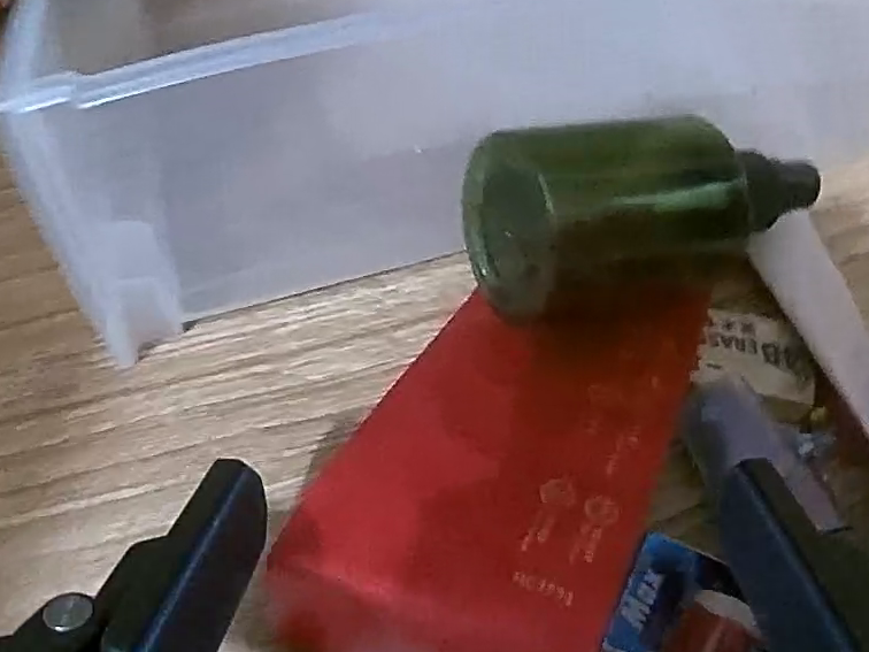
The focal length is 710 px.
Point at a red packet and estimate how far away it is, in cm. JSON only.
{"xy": [456, 560], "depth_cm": 10.6}
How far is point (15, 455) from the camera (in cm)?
13.2
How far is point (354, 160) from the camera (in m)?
0.139
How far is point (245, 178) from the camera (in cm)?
12.9
